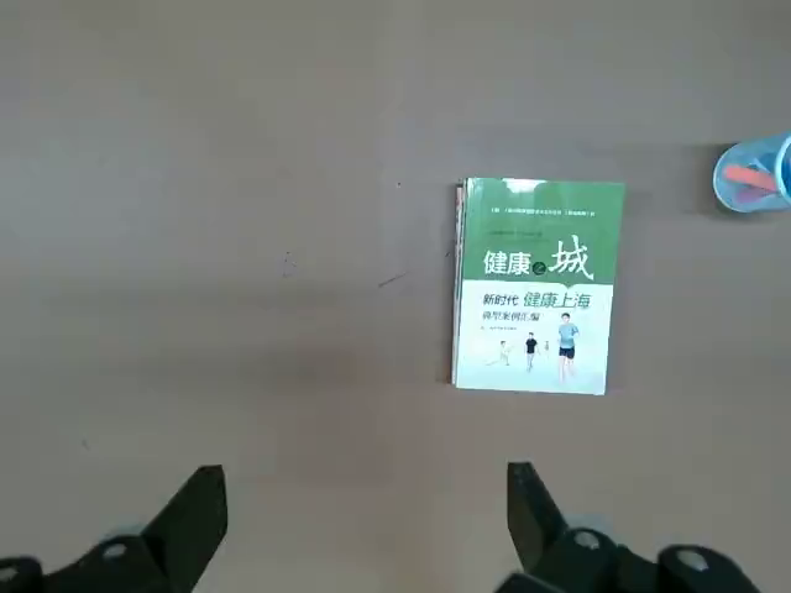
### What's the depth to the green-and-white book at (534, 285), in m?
Roughly 0.540 m.

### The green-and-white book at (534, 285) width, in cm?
Roughly 18.0 cm.

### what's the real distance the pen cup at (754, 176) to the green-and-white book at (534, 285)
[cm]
Roughly 27.6 cm.

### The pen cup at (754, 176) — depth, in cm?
Roughly 53.3 cm.

